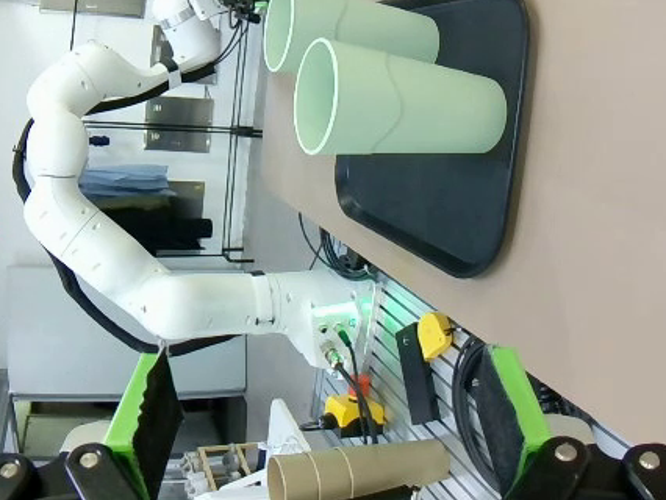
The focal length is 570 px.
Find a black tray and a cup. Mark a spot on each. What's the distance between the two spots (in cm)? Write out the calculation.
Black tray: at (440, 205), depth ≈ 53.6 cm
Cup: at (366, 100), depth ≈ 38.6 cm
Gap across the image ≈ 11.0 cm
Depth gap = 53.6 - 38.6 = 15.0 cm
Total distance = √(gap across the image² + depth gap²) = √(11.0² + 15.0²) = 18.6 cm
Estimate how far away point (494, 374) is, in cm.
12.7
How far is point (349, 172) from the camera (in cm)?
72.5
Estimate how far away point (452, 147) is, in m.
0.447
